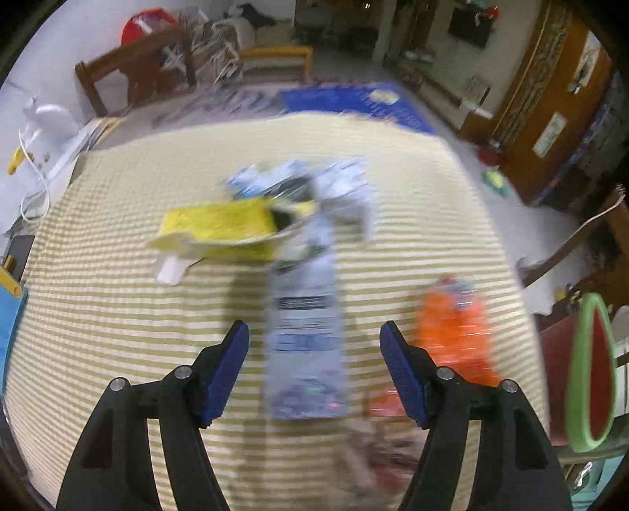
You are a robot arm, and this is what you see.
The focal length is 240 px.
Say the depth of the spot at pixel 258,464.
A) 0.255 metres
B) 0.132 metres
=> B) 0.132 metres
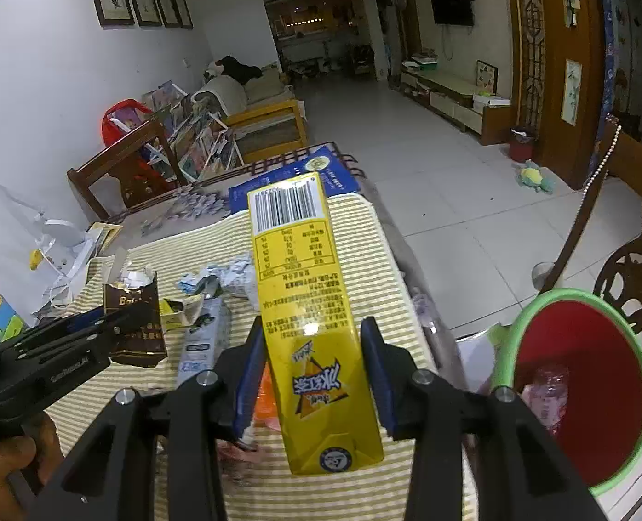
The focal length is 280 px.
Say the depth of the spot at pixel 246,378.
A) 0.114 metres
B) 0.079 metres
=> B) 0.079 metres
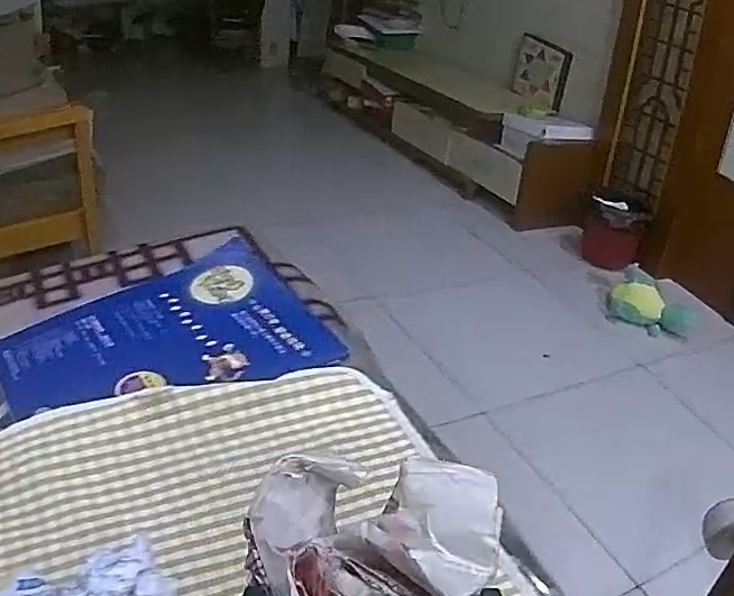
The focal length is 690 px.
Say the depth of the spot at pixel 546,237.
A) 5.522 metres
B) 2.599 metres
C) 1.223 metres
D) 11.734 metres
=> B) 2.599 metres
